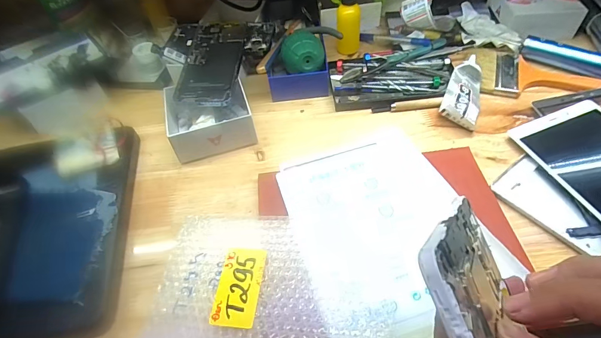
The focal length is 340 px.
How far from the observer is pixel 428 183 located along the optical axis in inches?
14.29

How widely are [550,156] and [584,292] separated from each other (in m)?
0.299

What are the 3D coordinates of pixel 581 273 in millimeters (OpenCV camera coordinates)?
(127, 47, 153)

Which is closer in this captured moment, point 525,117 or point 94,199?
point 94,199

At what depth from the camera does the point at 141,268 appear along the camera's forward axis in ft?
1.122

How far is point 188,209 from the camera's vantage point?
380mm

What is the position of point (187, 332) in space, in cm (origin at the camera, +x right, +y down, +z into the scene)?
(-9.7, 14.1, 29.4)

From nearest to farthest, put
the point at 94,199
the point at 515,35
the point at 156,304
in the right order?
the point at 156,304, the point at 94,199, the point at 515,35

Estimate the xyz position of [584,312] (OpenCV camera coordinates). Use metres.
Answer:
(0.113, 0.057, 0.135)

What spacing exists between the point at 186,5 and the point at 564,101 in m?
0.578

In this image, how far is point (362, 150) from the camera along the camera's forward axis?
39.6 cm

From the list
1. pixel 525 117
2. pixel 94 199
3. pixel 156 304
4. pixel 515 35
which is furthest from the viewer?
pixel 515 35

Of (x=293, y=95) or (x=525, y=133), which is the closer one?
(x=525, y=133)

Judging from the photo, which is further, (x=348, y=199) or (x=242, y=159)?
(x=242, y=159)

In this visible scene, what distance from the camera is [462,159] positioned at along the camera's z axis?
38.8cm

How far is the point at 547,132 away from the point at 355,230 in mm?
260

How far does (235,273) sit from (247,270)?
0.035ft

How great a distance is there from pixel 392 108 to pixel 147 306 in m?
0.360

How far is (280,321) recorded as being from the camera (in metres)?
0.288

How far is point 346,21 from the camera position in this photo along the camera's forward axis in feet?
1.637

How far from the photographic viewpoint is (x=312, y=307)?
29.0 centimetres

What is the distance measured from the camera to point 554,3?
0.496 metres

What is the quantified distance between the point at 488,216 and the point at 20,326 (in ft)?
1.467
